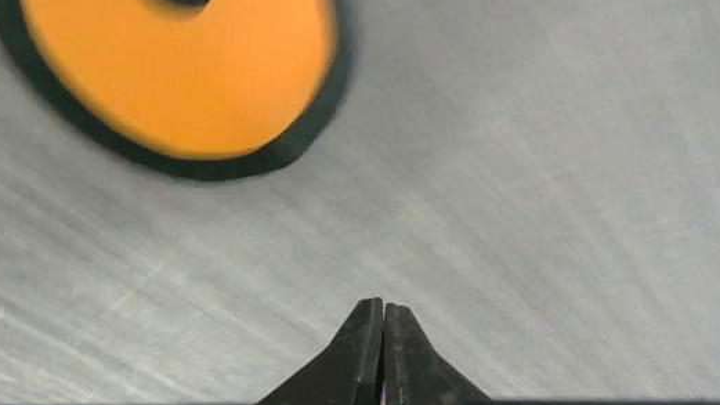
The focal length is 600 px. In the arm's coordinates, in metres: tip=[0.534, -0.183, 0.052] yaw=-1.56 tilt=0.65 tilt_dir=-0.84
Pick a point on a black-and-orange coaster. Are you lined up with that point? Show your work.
Black-and-orange coaster: pixel (169, 11)
Where the gripper would land if it went straight down: (313, 253)
Gap right in the image: about -0.032 m
Gap up in the image: about 0.070 m
Image right, in the arm's axes = (cos(yaw), sin(yaw)) = (cos(-1.56), sin(-1.56)) = (0.011, -1.000)
Image up, in the arm's axes = (-sin(yaw), cos(yaw)) = (1.000, 0.011)
Move = gap right * image right + gap up * image up = -0.032 * (0.011, -1.000) + 0.070 * (1.000, 0.011) = (0.070, 0.033) m
New position = tip + move = (0.534, -0.183) + (0.070, 0.033) = (0.604, -0.150) m
Distance to move = sqrt(0.070^2 + 0.033^2) = 0.077 m
Lined up (within 0.02 m)? 0.077 >= 0.02, so no
